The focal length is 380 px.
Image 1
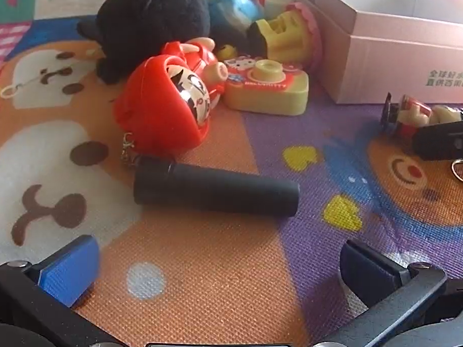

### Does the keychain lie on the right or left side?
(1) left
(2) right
2

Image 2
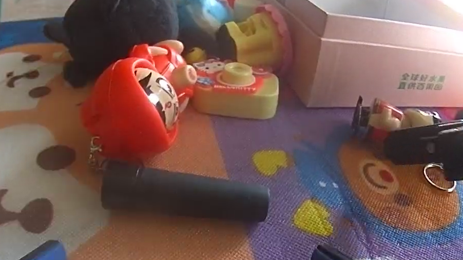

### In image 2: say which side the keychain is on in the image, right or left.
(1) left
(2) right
2

